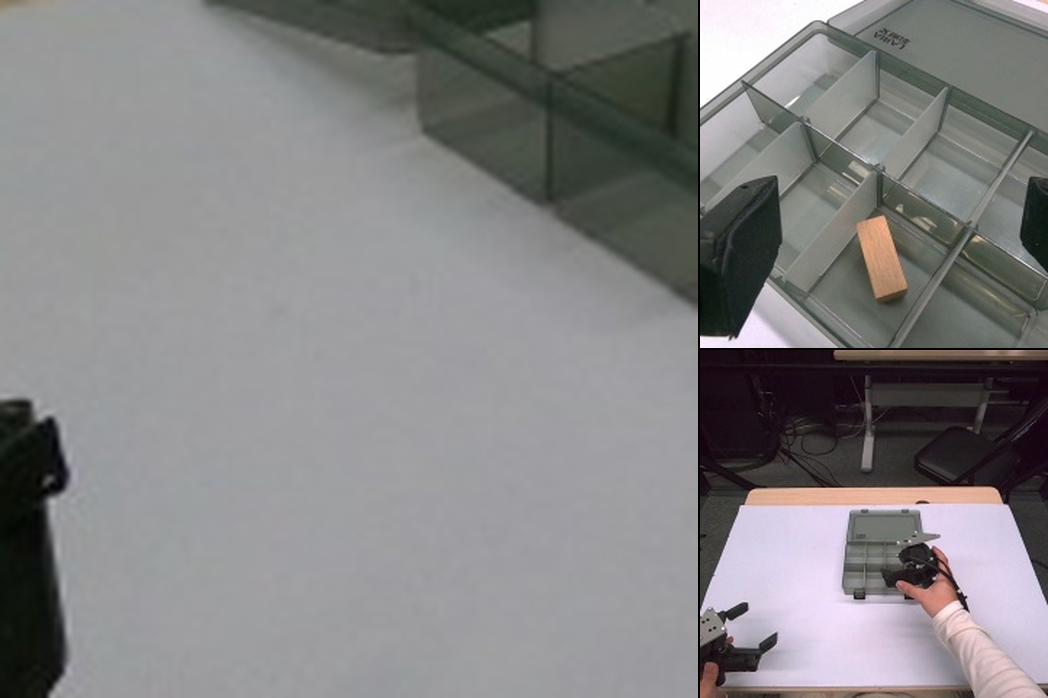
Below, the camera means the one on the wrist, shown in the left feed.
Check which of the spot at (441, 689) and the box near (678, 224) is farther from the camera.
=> The box near (678, 224)
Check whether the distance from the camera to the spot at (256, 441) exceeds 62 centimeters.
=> No
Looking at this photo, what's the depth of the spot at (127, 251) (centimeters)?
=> 32 centimeters
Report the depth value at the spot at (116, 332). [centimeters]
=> 29 centimeters
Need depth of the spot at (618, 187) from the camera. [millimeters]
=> 300 millimeters
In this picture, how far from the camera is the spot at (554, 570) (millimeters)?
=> 219 millimeters
